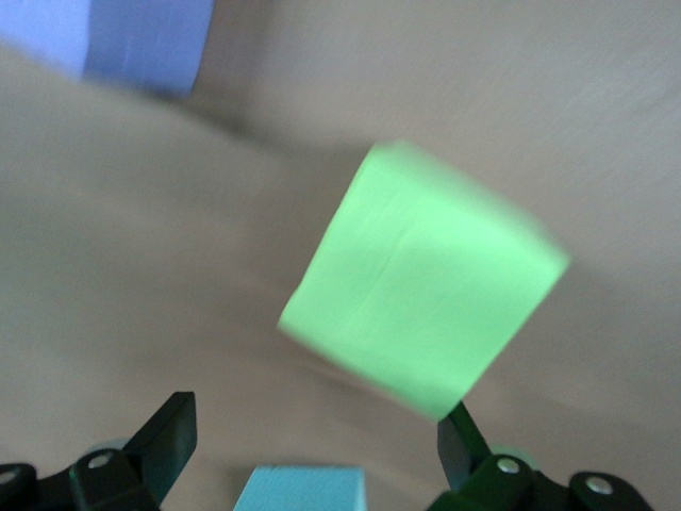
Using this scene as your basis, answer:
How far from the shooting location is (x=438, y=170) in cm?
15.9

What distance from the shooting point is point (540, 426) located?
0.184 metres

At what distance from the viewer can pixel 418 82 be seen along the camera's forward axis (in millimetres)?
151

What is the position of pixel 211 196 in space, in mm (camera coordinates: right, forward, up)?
(-59, 182, 28)

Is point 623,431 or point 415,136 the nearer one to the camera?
point 415,136

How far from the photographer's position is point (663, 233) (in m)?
0.151

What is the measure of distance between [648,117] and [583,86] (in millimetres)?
25

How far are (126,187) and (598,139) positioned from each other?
0.645ft

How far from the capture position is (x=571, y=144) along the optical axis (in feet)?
0.485

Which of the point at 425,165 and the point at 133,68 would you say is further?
the point at 425,165

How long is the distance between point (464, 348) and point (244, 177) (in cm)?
11.5

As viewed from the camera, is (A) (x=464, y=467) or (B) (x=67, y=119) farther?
(B) (x=67, y=119)

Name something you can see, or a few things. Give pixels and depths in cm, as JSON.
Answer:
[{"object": "green block", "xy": [426, 289], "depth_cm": 11.3}, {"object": "light blue block", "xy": [303, 491], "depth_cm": 20.2}]

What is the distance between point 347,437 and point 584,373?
113mm

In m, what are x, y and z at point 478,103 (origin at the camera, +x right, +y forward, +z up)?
(0.049, 0.149, 0.057)

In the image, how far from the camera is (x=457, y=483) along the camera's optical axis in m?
0.122

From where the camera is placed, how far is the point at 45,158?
0.193m

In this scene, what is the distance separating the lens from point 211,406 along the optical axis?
0.716ft
